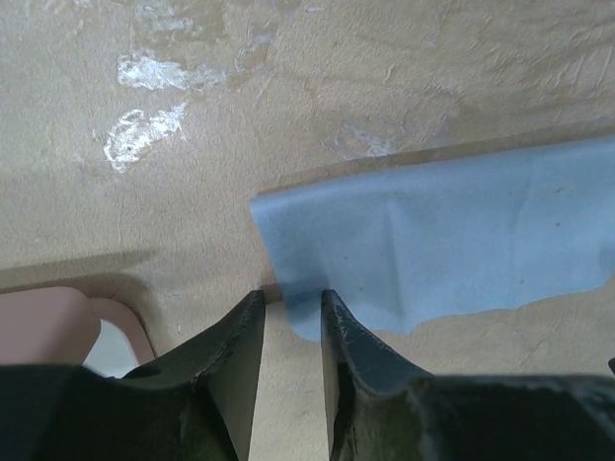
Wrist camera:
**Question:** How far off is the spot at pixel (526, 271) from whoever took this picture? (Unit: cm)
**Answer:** Approx. 15.1 centimeters.

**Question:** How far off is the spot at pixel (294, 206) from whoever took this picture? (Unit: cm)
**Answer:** Approx. 13.4 centimeters.

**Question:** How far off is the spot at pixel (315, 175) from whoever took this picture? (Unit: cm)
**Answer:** Approx. 13.6 centimeters.

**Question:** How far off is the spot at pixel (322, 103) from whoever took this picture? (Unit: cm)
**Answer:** Approx. 12.7 centimeters.

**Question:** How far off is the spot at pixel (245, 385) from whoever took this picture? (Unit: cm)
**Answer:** Approx. 9.9 centimeters.

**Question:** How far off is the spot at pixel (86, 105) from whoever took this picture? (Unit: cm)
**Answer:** Approx. 12.5 centimeters.

